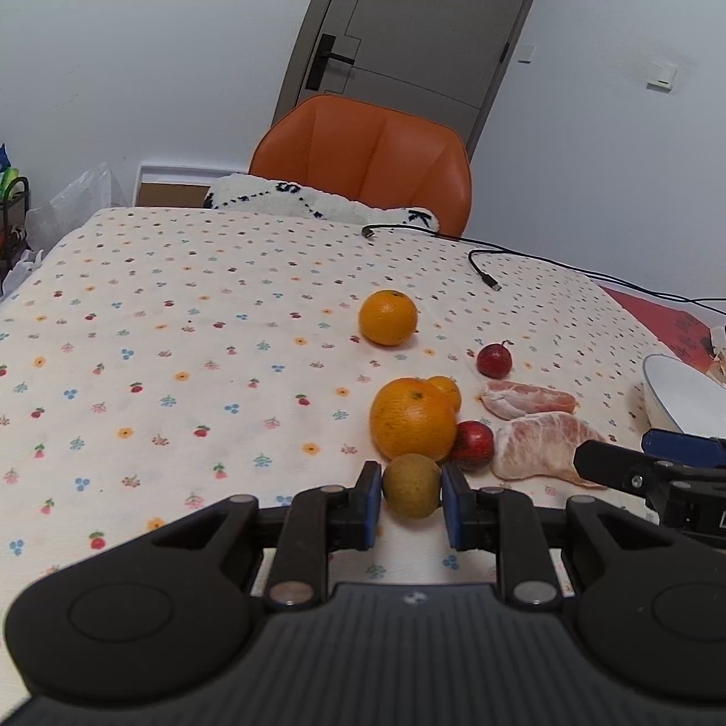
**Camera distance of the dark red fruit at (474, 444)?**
198 mm.

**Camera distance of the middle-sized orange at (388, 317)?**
265 mm.

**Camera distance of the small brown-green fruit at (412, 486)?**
150 mm.

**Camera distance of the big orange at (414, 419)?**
184 mm.

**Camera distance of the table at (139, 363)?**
188 mm.

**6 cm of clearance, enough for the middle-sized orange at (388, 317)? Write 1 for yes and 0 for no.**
1

